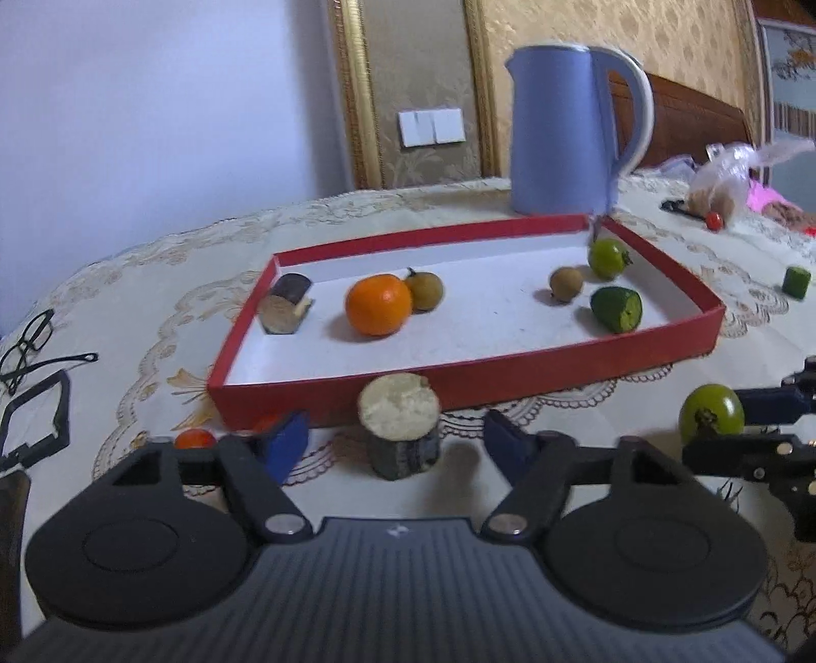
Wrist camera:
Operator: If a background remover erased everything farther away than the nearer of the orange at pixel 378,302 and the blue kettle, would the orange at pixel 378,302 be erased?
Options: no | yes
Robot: no
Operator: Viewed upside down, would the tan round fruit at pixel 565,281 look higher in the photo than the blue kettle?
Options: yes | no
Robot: yes
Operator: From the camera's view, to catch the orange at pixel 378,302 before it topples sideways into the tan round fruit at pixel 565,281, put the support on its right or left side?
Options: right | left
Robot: right
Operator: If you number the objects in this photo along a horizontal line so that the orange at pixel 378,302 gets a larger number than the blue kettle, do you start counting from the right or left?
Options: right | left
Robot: right
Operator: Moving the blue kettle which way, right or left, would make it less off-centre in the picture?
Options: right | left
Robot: left
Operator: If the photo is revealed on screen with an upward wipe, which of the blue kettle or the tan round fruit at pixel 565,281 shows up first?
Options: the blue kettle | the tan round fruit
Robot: the tan round fruit
